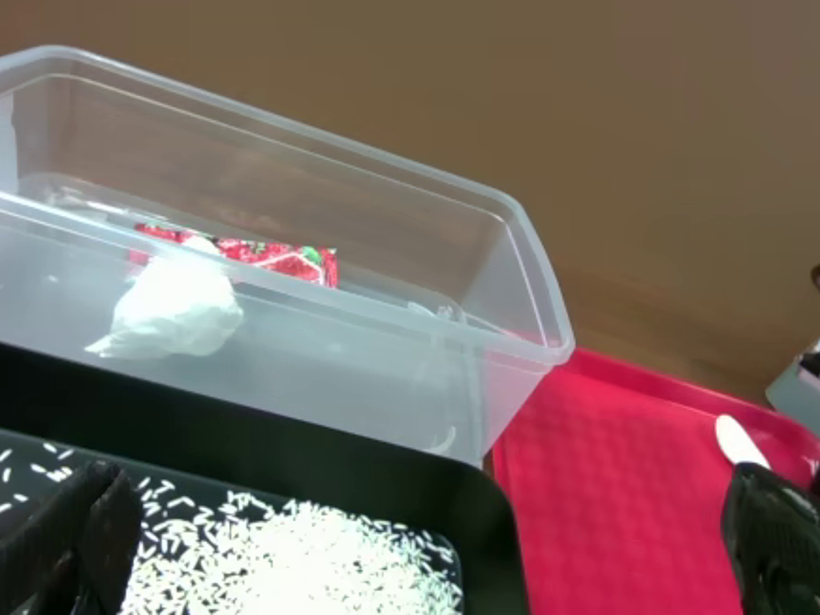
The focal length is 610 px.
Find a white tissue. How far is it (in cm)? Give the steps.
Location: (177, 315)
Edges: (115, 308), (239, 308)
Apparent size = 239 - 115 = 124 px
Physical size ≈ 5.3 cm
Depth = focal length × physical size / apparent size = 610 × 5.3 / 124 = 26.1 cm
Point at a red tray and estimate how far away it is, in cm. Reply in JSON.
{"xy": [612, 467], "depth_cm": 38.5}
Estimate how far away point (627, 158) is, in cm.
60.4
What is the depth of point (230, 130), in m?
0.392
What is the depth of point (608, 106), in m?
0.576
